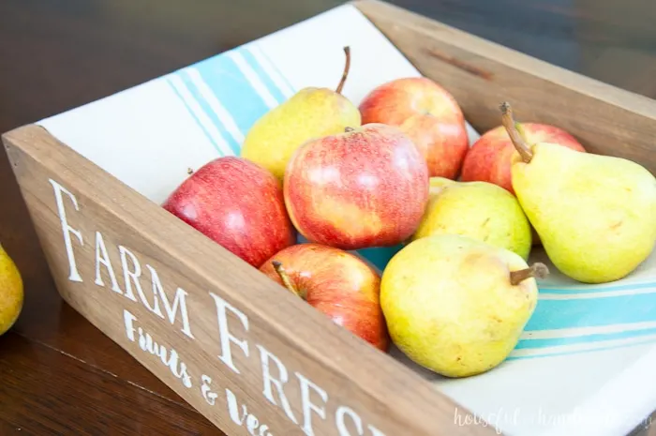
distance the surface at [504, 331] and the green pear at [457, 303]
A rough figure will do.
=> Around 24 millimeters
The red apple at [357, 187] is how far from the camera? A rough figure will do.
=> Around 556 millimeters
Please give distance of the surface at [123, 314] from the red apple at [357, 187]. A rough figure will do.
=> Around 135 millimeters
what is distance between the surface at [60, 353] and the surface at [453, 358]
A rough figure will do.
=> Around 206 millimeters
distance camera the green pear at [457, 303]
A rough figure will do.
=> Around 506 millimeters
does the surface at [453, 358] sit further than 700 millimeters away from the lens
(Y/N)
=> N
What's the camera depth reading for the surface at [60, 353]? A rough figure will do.
=> Around 584 millimeters
